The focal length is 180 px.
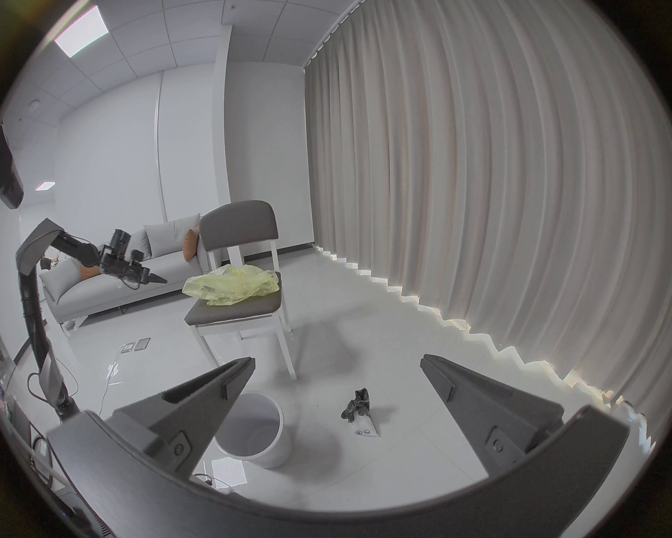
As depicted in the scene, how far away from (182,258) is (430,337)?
7.168 feet

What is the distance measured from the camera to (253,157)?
80.95 inches

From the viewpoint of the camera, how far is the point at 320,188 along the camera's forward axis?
2269 millimetres

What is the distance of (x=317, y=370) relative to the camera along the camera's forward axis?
2.759 feet

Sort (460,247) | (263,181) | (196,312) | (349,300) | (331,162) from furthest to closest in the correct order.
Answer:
1. (263,181)
2. (331,162)
3. (349,300)
4. (460,247)
5. (196,312)

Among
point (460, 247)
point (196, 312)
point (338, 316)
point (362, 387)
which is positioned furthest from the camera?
point (338, 316)

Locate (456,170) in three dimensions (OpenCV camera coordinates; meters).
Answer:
(0.685, -0.558, 0.829)

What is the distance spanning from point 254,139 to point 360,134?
4.989ft

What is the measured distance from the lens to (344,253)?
2158 mm

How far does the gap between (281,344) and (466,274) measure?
1.067 metres

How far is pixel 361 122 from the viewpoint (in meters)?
1.338

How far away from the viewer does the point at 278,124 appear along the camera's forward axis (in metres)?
2.034

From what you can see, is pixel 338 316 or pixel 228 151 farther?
pixel 228 151

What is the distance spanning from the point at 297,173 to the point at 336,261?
1392 mm

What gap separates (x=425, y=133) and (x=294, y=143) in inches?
77.79

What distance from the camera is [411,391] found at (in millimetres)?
684

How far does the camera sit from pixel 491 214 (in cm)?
74.7

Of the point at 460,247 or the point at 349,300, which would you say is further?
the point at 349,300

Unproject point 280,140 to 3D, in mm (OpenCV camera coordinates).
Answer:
(-761, -1780, 2136)

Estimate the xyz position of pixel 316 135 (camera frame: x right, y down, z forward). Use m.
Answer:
(-0.246, -1.750, 2.029)

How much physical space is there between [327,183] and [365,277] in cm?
121.7

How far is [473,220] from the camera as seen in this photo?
2.705ft

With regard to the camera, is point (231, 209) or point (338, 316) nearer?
point (231, 209)
